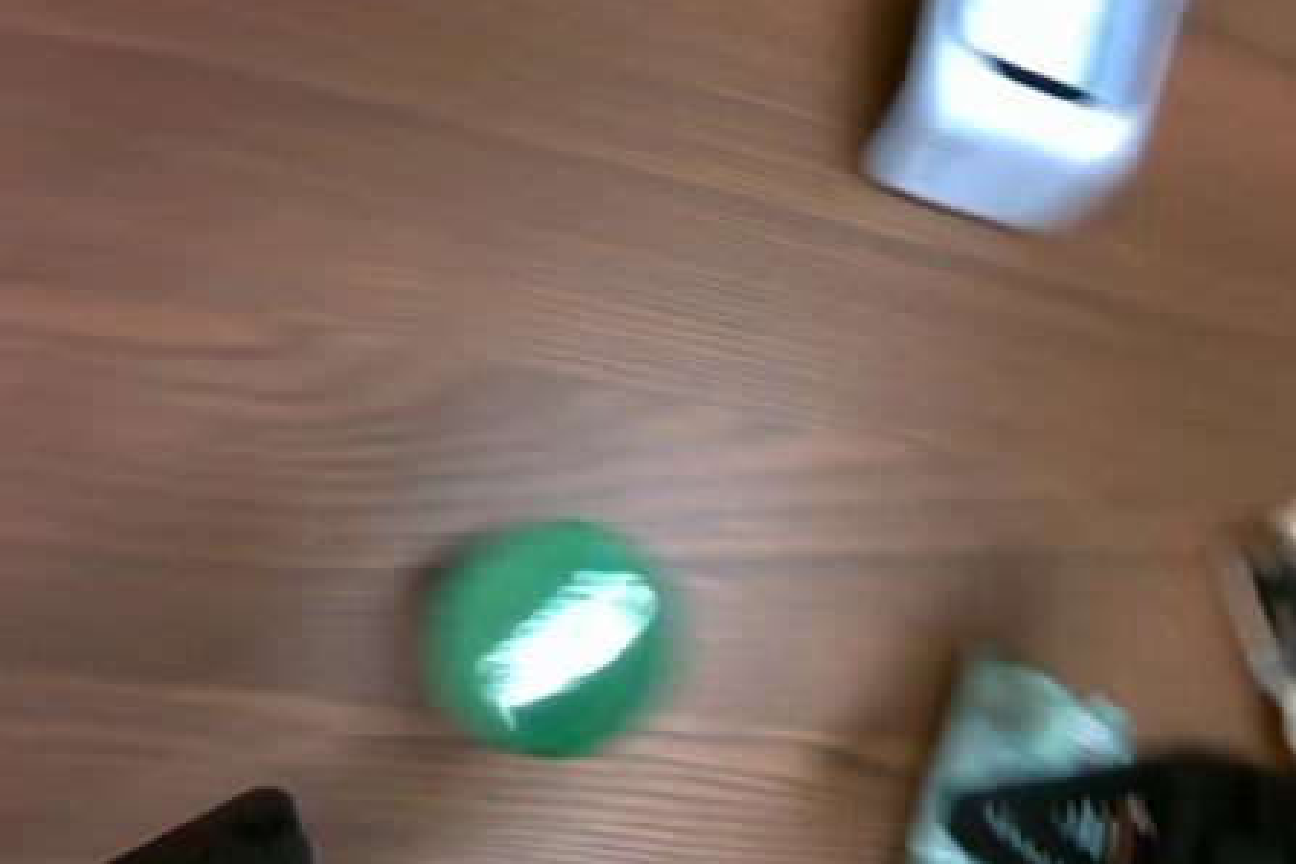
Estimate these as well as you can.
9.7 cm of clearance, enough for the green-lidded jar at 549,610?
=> Yes
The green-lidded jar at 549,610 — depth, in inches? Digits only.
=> 10.0
